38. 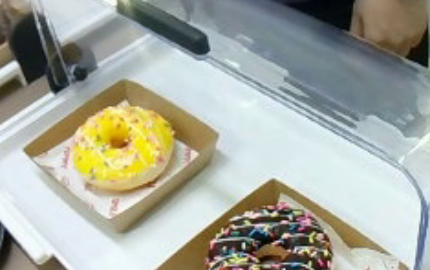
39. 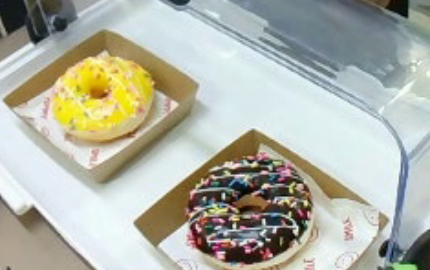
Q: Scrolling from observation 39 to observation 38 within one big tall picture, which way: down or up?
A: Up.
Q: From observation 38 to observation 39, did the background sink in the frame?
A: No.
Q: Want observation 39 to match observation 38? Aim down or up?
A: Up.
